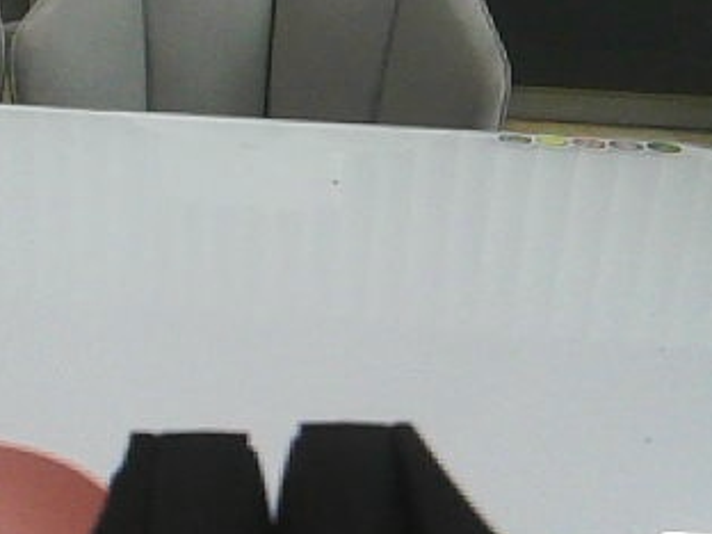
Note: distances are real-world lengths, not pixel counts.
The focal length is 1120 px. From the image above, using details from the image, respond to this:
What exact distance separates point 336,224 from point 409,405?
8.27 inches

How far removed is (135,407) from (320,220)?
247 millimetres

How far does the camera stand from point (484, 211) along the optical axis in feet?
2.464

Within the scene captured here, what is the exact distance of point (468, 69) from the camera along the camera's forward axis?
1.070 m

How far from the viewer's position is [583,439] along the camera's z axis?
0.511 metres

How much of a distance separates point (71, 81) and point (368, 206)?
0.476 metres

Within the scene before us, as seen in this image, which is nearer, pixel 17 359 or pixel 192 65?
pixel 17 359

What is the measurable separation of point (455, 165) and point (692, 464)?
366mm

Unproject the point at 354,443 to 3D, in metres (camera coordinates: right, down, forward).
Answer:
(0.000, 0.018, 0.116)

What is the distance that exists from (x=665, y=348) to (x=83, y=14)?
720mm

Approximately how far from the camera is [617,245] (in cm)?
71.8

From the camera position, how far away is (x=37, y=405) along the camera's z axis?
1.606 ft

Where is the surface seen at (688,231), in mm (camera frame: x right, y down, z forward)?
(211, -24, 748)

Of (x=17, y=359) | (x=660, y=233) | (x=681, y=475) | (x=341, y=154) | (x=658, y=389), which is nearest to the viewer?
(x=681, y=475)

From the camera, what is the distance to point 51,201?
0.702 metres

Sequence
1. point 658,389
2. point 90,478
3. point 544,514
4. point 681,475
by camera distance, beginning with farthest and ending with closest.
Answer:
point 658,389 → point 681,475 → point 544,514 → point 90,478

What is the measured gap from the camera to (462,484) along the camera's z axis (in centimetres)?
46.5

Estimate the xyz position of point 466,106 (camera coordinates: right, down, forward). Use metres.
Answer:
(0.105, -0.153, 1.075)

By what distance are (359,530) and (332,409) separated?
16.22 inches

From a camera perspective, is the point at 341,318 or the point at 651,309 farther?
the point at 651,309

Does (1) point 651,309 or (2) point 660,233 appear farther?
(2) point 660,233

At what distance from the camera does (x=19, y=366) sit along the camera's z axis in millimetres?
518

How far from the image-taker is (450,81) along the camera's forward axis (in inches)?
42.66
